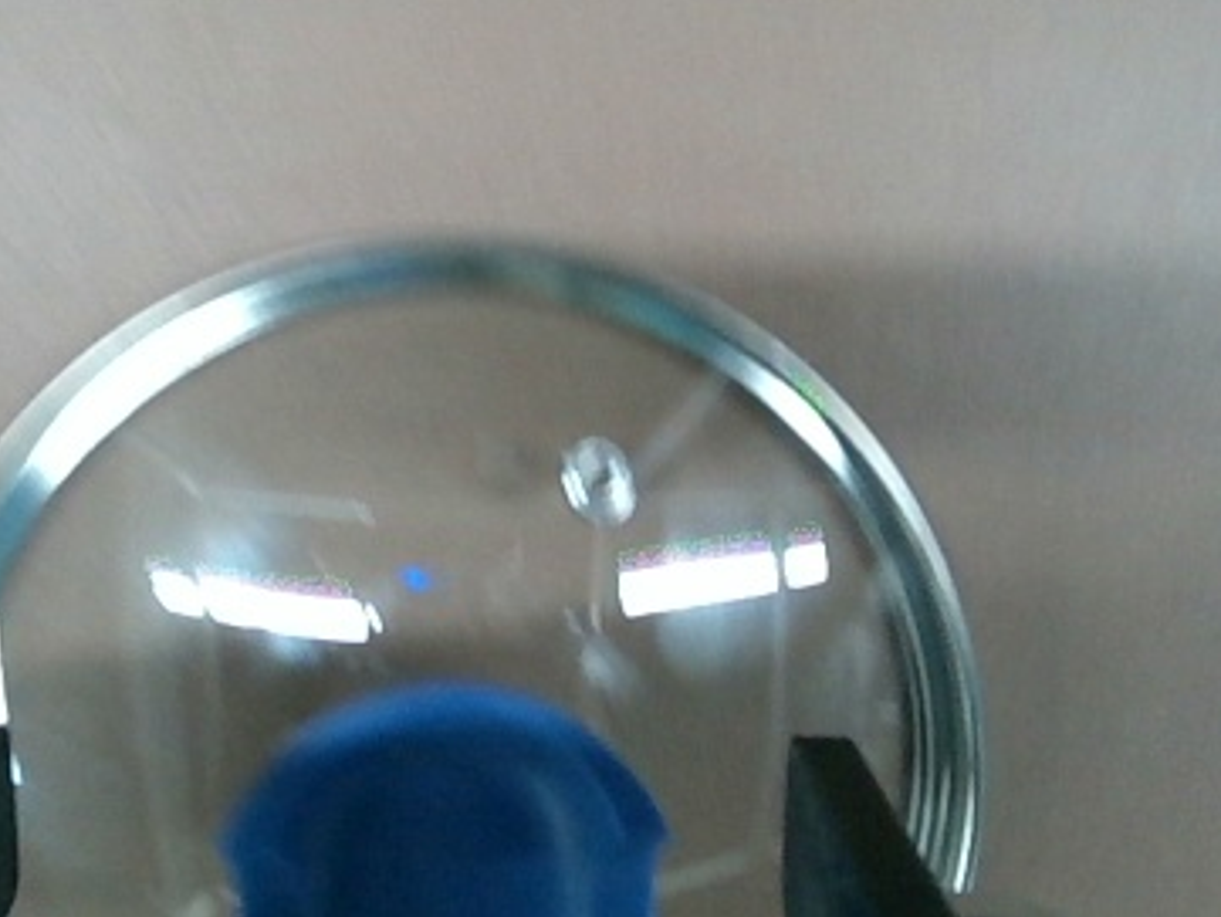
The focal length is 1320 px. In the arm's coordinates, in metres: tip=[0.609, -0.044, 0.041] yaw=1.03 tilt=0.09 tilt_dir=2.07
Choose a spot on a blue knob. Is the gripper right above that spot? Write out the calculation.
Blue knob: pixel (441, 857)
Spot straight below the gripper: (401, 811)
Gap right in the image ≈ 0.005 m
Gap up in the image ≈ -0.005 m
Image right, in the arm's axes = (cos(yaw), sin(yaw)) = (cos(1.03), sin(1.03)) = (0.515, 0.857)
Image up, in the arm's axes = (-sin(yaw), cos(yaw)) = (-0.857, 0.515)
Move = gap right × image right + gap up × image up = 0.005 × (0.515, 0.857) + (-0.005) × (-0.857, 0.515) = (0.007, 0.002) m
New position = tip + move = (0.609, -0.044) + (0.007, 0.002) = (0.616, -0.042) m
Length of the move = √(0.007² + 0.002²) = 0.007 m
Lined up (within 0.02 m)? 0.007 < 0.02, so yes
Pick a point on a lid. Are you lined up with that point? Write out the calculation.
Lid: pixel (350, 478)
Spot straight below the gripper: (401, 811)
Gap right in the image ≈ -0.009 m
Gap up in the image ≈ 0.036 m
Image right, in the arm's axes = (cos(yaw), sin(yaw)) = (cos(1.03), sin(1.03)) = (0.515, 0.857)
Image up, in the arm's axes = (-sin(yaw), cos(yaw)) = (-0.857, 0.515)
Move = gap right × image right + gap up × image up = -0.009 × (0.515, 0.857) + 0.036 × (-0.857, 0.515) = (-0.035, 0.011) m
New position = tip + move = (0.609, -0.044) + (-0.035, 0.011) = (0.574, -0.033) m
Length of the move = √((-0.035)² + 0.011²) = 0.037 m
Lined up (within 0.02 m)? 0.037 ≥ 0.02, so no
